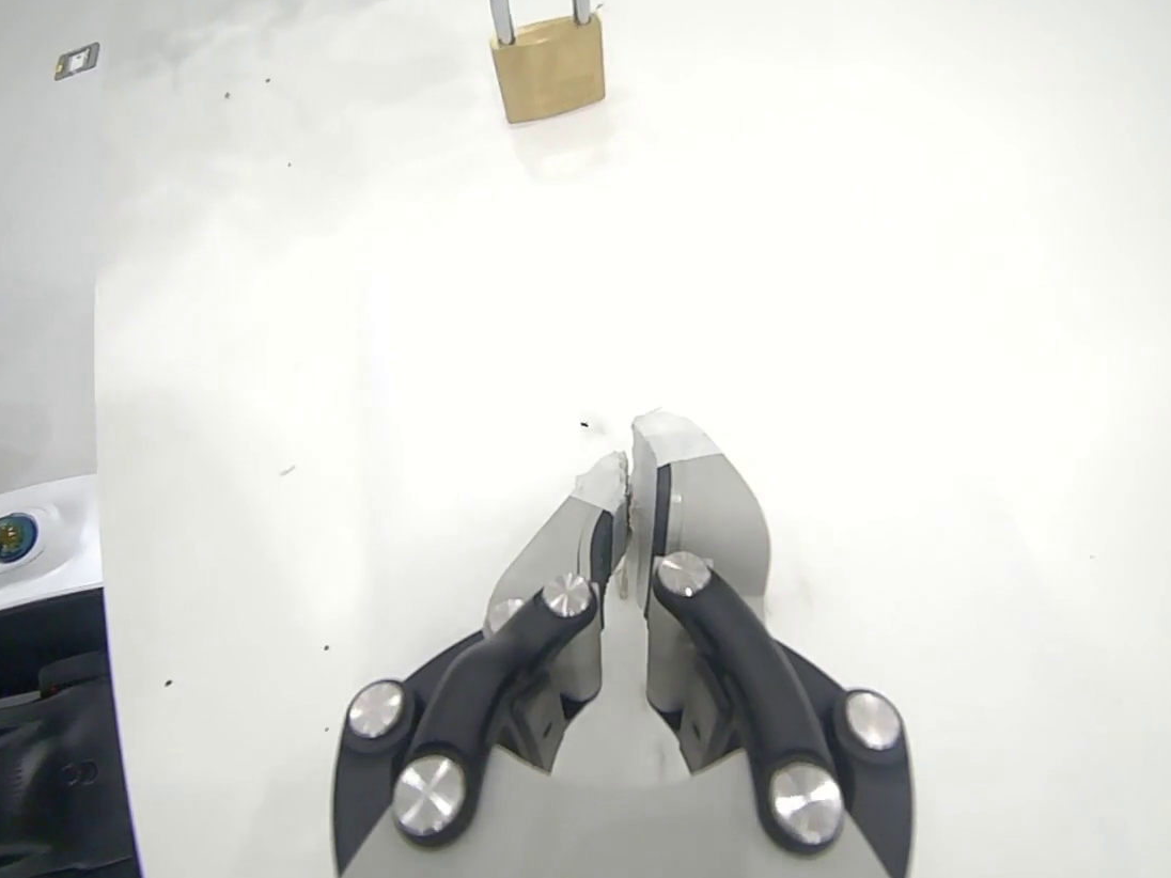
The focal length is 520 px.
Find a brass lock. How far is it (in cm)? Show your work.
Pixel: (547, 60)
Endpoints: (494, 34), (596, 12)
Size in pixels = √((596 − 494)² + (34 − 12)²) = 104 px
Real size ≈ 4.1 cm
Depth = focal length × real size ÷ size in pixels = 520 × 4.1 ÷ 104 = 20.5 cm
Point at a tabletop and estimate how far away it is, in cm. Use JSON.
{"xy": [872, 287], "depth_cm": 18.6}
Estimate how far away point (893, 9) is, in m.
0.24
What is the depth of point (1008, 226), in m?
0.20
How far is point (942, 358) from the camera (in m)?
0.17
